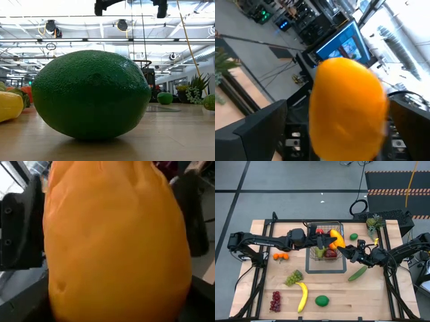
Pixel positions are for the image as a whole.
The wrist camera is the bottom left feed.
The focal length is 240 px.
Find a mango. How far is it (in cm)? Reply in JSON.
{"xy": [115, 237], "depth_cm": 7.3}
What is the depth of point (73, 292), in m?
0.074
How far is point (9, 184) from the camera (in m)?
3.876
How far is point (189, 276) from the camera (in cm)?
8.2
